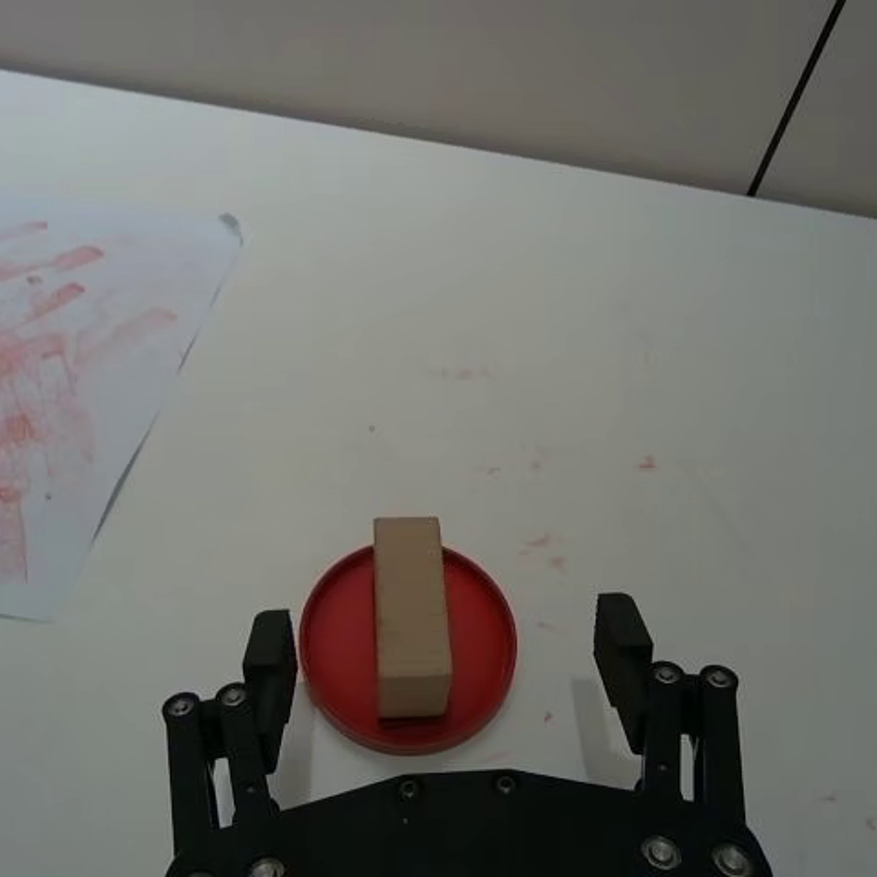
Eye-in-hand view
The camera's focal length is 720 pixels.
Prompt: 4 centimetres: is the stamp at (408, 611) wider than that?
(a) No
(b) Yes
Response: a

Prompt: How far into the scene is the stamp at (408, 611), counting from the camera?
(a) 18 centimetres
(b) 10 centimetres
Response: a

Prompt: From end to end, how long is the stamp at (408, 611)?
(a) 9 centimetres
(b) 16 centimetres
(c) 28 centimetres
(d) 5 centimetres
Response: d

